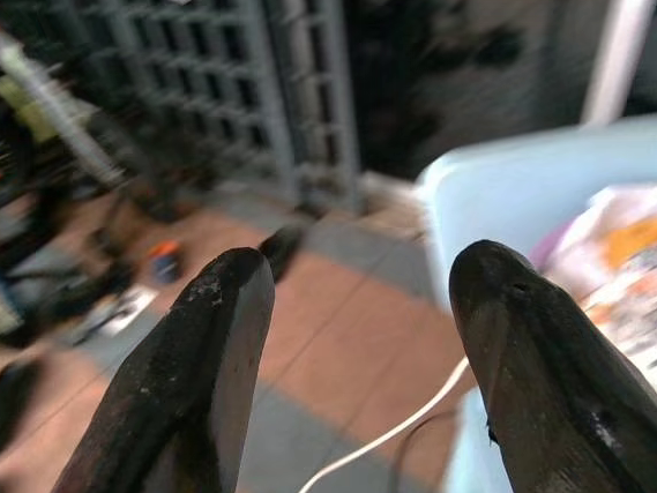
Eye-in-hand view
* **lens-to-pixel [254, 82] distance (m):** 1.213
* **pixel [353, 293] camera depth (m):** 1.128
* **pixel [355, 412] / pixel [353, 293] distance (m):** 0.294
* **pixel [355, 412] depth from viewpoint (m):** 0.930
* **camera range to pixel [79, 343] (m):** 1.138
